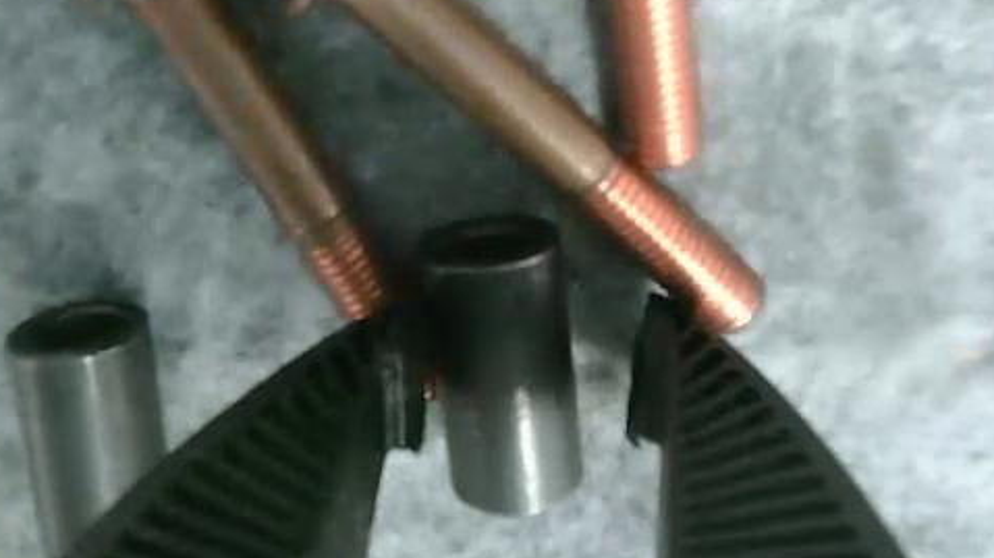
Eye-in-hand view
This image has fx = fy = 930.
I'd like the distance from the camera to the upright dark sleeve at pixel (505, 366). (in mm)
109mm.
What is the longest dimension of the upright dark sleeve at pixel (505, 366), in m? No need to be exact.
It measures roughly 0.04m.
